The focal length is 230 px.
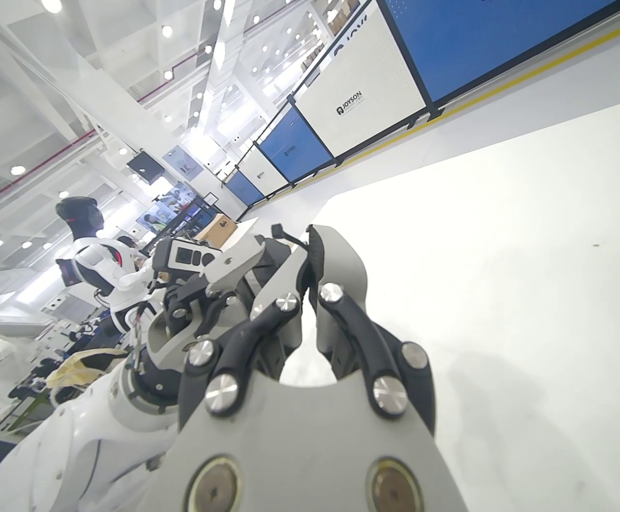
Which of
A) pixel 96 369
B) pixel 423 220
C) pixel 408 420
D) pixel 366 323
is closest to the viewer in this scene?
pixel 408 420

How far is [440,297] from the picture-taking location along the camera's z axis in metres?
0.256

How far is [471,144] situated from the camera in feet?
4.963

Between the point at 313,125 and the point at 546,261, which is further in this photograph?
the point at 313,125

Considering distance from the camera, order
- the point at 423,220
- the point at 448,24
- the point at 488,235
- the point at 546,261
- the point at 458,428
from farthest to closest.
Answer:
the point at 448,24, the point at 423,220, the point at 488,235, the point at 546,261, the point at 458,428

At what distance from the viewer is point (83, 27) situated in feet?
10.247

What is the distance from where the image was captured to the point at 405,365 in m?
0.071

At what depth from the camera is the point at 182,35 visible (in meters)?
3.974

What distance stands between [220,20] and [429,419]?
6.189 metres

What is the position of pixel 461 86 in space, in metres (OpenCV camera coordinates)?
(1.242, -1.335, 1.860)

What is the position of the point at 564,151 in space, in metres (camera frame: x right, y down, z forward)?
(0.310, -0.116, 0.272)

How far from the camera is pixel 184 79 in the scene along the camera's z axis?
4.392 m

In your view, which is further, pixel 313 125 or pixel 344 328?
pixel 313 125

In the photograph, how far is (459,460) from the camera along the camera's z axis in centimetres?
16.1

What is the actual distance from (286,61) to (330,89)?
11.629 ft

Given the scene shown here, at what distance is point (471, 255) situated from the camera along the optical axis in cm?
26.7

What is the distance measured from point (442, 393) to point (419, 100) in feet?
8.372

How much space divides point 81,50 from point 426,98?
5.078 m

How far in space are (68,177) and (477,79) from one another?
6.180m

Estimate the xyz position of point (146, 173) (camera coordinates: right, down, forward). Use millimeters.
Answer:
(-3187, -1335, 4080)

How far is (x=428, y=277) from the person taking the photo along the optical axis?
0.934 feet

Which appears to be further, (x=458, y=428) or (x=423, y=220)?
(x=423, y=220)

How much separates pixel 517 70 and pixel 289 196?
9.328 feet
